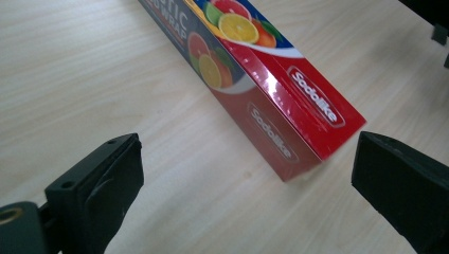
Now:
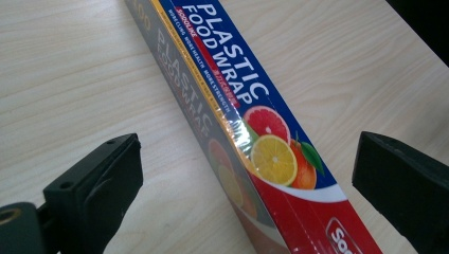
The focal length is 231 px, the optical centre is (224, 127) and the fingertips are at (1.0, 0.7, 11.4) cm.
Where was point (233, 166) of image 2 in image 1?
[208, 45]
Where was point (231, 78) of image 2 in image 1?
out of view
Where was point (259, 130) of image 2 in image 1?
[224, 9]
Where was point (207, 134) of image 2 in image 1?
[185, 36]
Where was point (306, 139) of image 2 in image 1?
[265, 19]
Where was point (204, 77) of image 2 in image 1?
out of view
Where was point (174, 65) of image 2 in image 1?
out of view
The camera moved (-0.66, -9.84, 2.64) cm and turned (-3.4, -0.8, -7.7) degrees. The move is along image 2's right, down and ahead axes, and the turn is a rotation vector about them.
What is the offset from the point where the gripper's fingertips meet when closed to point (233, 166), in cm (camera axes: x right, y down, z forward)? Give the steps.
Match in image 1: (208, 45)
Lens distortion: small
With the camera's turn undone = (208, 45) rotated by (3.4, 0.8, 7.7) degrees = (223, 28)
Disparity in y = 28 − 166 = -138 px
Pixels from centre = 28 − 127 = -99 px
Depth = (focal length × move down − pixels from centre × move ahead) / disparity = (231 × (-9.84) − (-99) × 2.64) / (-138) = (-2273.04 − (-261.36)) / (-138) = -2011.68 / (-138) = 14.6 cm
Right of the camera = (x − centre x) × depth / focal length = (233 − 224) × 14.6 / 231 = 0.6 cm
Down from the camera = (y − centre y) × depth / focal length = (166 − 127) × 14.6 / 231 = 2.5 cm
Offset = (right, down, depth) − fingertips = (0.6, 2.5, 14.6) − (1.0, 0.7, 11.4) = (-0.4, 1.8, 3.2) cm
Between the fingers? no
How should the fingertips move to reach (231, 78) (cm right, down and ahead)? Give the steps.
Match in image 1: out of view, so can't triangulate
Depth by eye ≈ 14.9 cm
Right of the camera = (x − centre x) × depth / focal length = (231 − 224) × 14.9 / 231 = 0.5 cm
Down from the camera = (y − centre y) × depth / focal length = (78 − 127) × 14.9 / 231 = -3.2 cm
Offset = (right, down, depth) − fingertips = (0.5, -3.2, 14.9) − (1.0, 0.7, 11.4) = (-0.5, -3.9, 3.5) cm
Between the fingers? no
